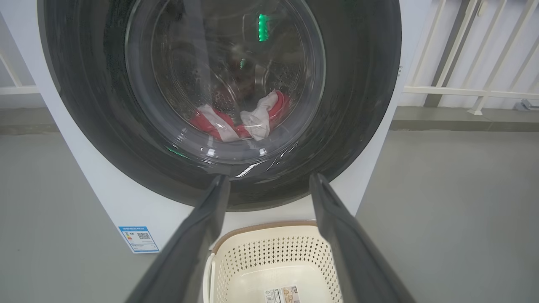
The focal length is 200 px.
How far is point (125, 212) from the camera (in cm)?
45.7
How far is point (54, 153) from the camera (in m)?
0.943
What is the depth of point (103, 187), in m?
0.413
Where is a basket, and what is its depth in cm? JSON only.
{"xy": [269, 261], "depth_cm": 52.5}
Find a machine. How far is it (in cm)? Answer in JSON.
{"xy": [126, 201], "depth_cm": 44.0}
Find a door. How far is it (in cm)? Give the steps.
Location: (357, 105)
Opposite edges: (65, 105), (388, 105)
Apparent size = 388 - 65 = 323 px
Physical size ≈ 47.1 cm
Depth = focal length · physical size / apparent size = 200 · 47.1 / 323 = 29.2 cm
